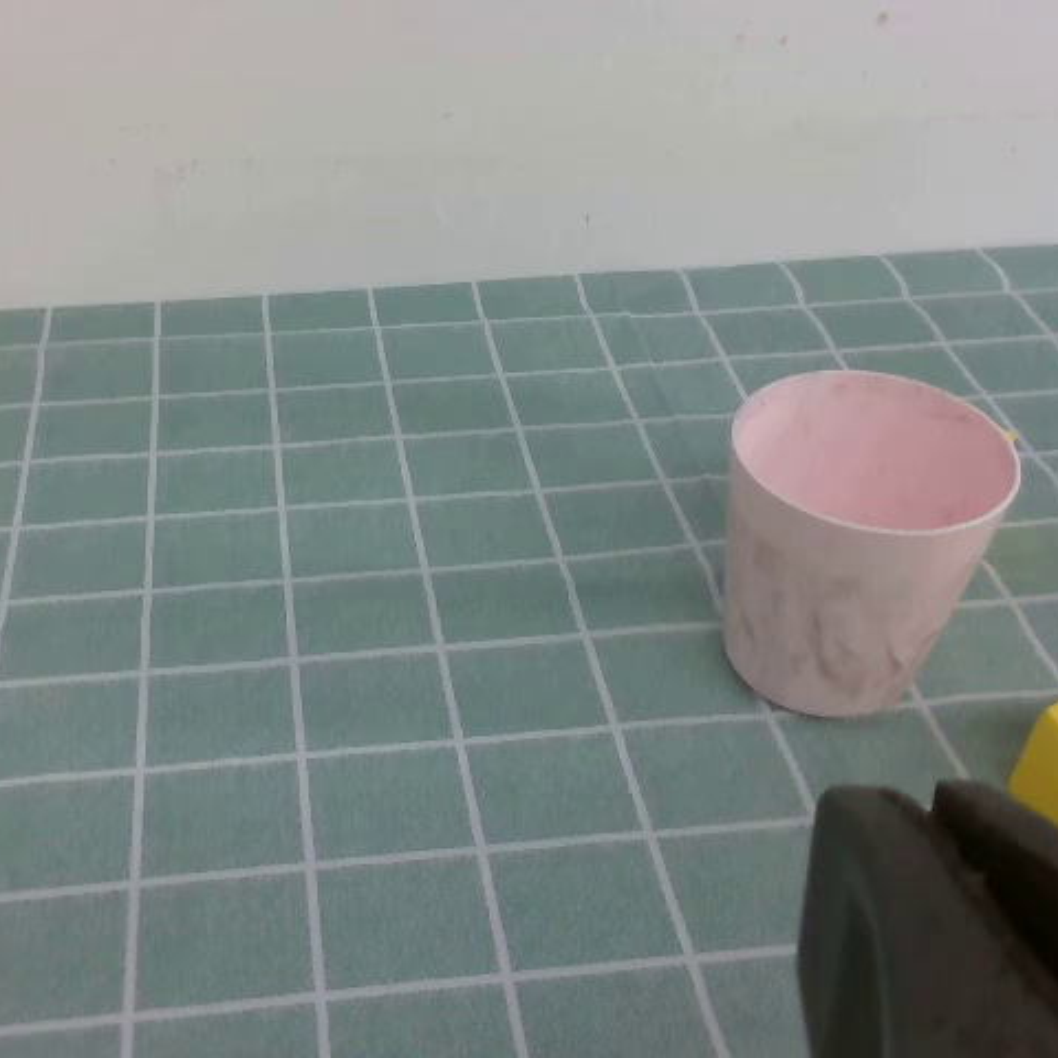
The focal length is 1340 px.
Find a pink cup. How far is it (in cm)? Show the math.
Pixel: (873, 483)
Edges: (863, 712), (879, 376)
Span in the image = √((879 − 863)² + (712 − 376)²) = 336 px
Actual span ≈ 10.4 cm
Distance from the camera = focal length × actual span ÷ span in the image = 1340 × 10.4 ÷ 336 = 41.5 cm
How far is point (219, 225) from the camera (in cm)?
61.2
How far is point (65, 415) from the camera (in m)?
0.553
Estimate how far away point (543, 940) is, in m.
0.360
